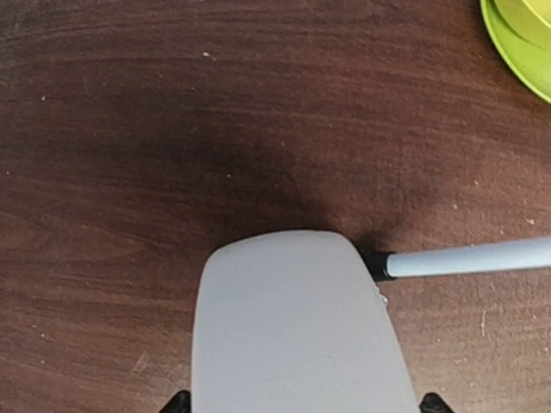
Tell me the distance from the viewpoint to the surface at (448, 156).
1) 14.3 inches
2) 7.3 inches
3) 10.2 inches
3
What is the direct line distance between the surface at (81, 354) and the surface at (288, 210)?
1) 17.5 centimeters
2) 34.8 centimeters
1
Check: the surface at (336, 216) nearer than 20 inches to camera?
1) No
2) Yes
2
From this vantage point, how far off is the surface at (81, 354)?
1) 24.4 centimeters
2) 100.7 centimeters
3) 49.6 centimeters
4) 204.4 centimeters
1
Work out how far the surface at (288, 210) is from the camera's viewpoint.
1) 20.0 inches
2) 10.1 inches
2
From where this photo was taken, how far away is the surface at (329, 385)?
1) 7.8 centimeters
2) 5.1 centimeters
1
